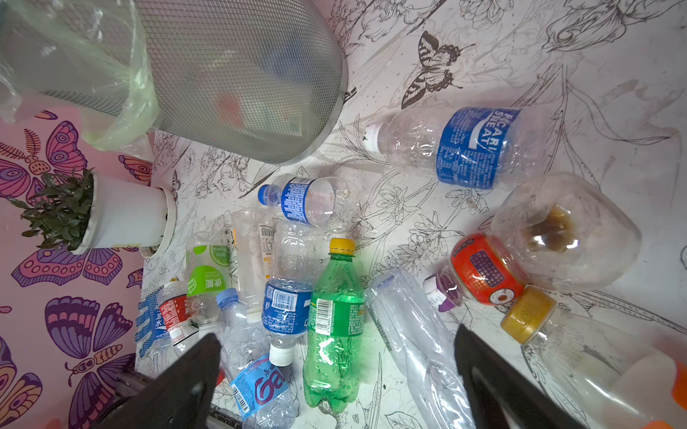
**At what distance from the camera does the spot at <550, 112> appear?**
~22.0 centimeters

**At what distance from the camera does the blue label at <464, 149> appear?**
~20.0 centimeters

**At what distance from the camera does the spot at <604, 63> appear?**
~20.5 centimeters

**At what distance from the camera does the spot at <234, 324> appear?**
~40.6 centimeters

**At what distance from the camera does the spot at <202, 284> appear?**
~38.9 centimeters

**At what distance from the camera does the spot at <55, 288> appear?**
~55.3 centimeters

